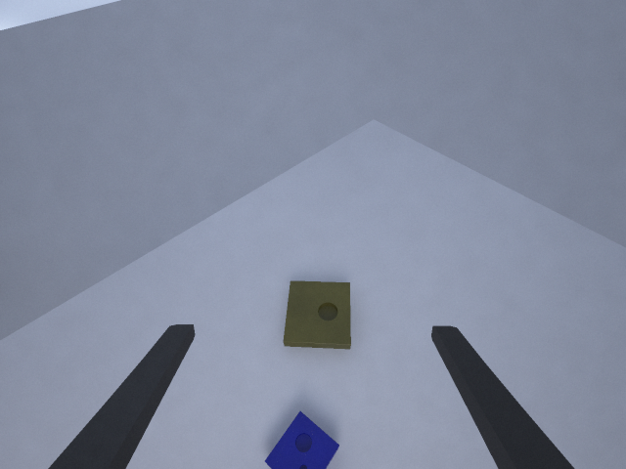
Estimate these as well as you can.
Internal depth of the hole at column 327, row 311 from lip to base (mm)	10
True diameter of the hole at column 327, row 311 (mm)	29
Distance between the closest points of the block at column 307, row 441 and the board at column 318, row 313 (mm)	86
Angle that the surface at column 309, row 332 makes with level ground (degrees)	0
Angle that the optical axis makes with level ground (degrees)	51
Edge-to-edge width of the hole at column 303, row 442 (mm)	19
